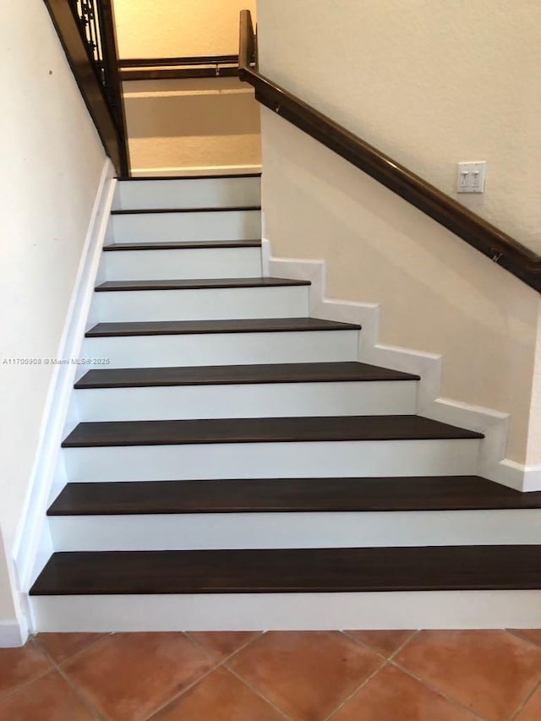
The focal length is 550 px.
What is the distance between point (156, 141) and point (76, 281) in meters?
1.95

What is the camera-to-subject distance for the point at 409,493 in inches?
69.8

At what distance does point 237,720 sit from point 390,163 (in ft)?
5.60

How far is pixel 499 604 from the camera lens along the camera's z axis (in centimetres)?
159

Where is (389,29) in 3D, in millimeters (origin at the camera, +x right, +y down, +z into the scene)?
(406, -1134, 1866)

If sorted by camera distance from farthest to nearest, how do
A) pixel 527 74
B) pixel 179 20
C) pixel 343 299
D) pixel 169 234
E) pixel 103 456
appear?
pixel 179 20 > pixel 169 234 > pixel 343 299 > pixel 103 456 > pixel 527 74

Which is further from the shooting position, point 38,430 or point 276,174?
point 276,174

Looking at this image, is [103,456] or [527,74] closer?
[527,74]

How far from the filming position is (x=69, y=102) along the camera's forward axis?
2273 millimetres

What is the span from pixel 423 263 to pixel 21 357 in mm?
1377

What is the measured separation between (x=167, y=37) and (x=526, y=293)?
3170mm

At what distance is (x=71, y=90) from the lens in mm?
2311

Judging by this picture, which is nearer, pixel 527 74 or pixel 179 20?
pixel 527 74

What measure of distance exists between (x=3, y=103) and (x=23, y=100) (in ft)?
0.60

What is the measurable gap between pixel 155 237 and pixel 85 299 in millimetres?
657

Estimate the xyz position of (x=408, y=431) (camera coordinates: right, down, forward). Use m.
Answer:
(0.48, 0.25, 1.90)

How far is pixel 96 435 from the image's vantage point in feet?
6.25

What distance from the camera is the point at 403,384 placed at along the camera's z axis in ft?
6.71

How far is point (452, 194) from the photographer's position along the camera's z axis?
1.80 metres

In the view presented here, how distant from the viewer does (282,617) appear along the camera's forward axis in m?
1.61

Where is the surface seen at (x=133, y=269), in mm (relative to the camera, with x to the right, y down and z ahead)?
(-640, -428, 2559)

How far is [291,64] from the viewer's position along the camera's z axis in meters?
2.22

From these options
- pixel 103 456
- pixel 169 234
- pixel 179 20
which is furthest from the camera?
pixel 179 20
